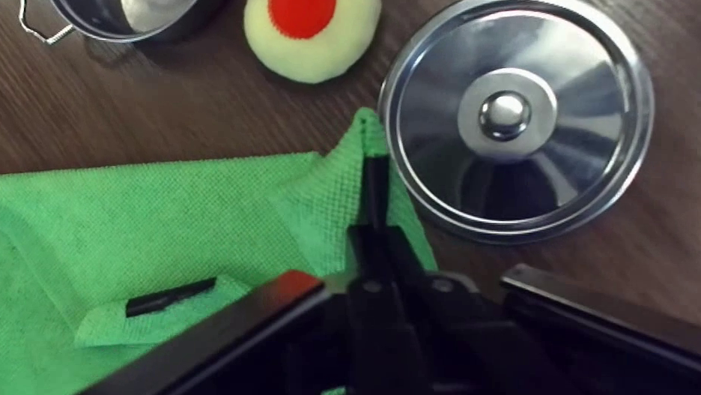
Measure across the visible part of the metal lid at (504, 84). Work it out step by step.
Physical size ~ 9.7 cm
Edges: (462, 0), (575, 226)
Size in the image = sqrt((575 - 462)**2 + (226 - 0)**2) = 253 px
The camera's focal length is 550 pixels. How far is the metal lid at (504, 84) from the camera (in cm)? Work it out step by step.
Distance from the camera = focal length * physical size / size in the image = 550 * 9.7 / 253 = 21.1 cm
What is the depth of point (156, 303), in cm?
24.3
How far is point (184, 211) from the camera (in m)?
0.25
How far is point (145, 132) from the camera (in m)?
0.28
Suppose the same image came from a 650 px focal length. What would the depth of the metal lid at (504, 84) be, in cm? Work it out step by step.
Distance from the camera = focal length * physical size / size in the image = 650 * 9.7 / 253 = 24.9 cm
